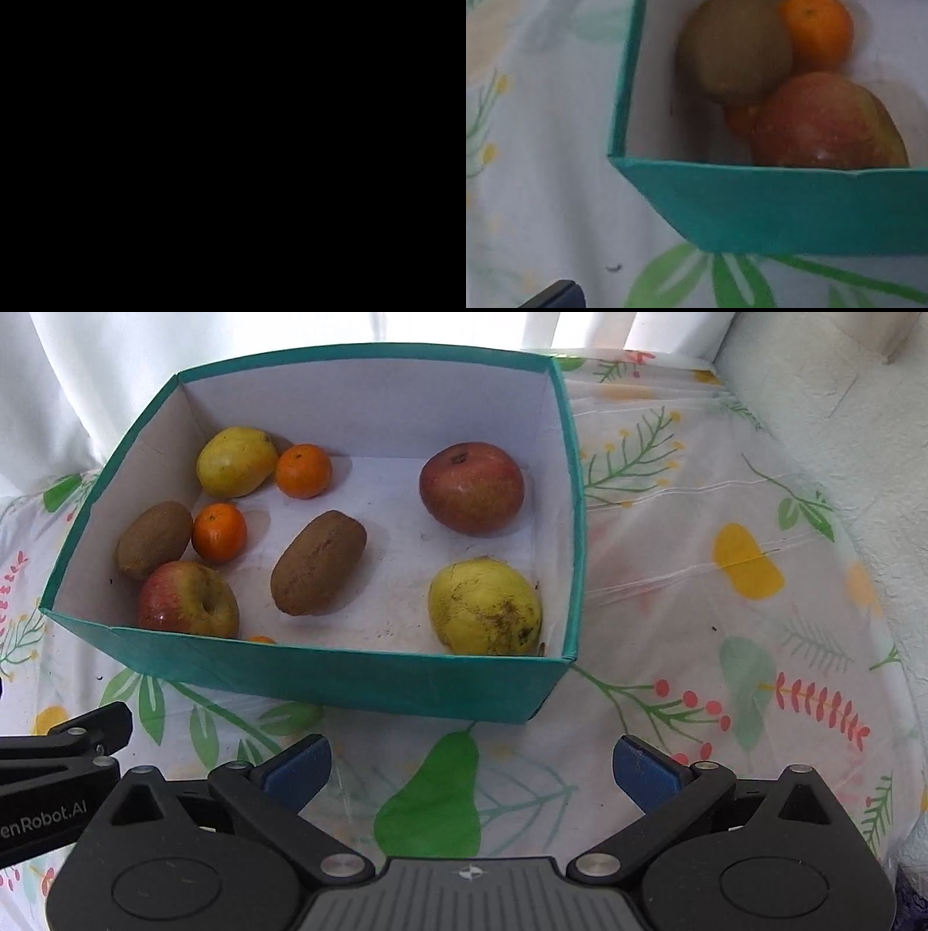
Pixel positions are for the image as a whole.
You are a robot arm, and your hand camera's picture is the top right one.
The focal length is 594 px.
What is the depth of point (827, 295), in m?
0.26
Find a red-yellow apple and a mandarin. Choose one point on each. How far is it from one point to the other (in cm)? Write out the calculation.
Red-yellow apple: pixel (824, 125), depth ≈ 22.0 cm
Mandarin: pixel (816, 30), depth ≈ 28.0 cm
Offset in the image plane ≈ 4.8 cm
Depth offset = 28.0 − 22.0 = 6.0 cm
Total distance = √(offset in the image plane² + depth offset²) = √(4.8² + 6.0²) = 7.7 cm
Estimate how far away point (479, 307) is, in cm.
28.5
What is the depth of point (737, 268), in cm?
27.2
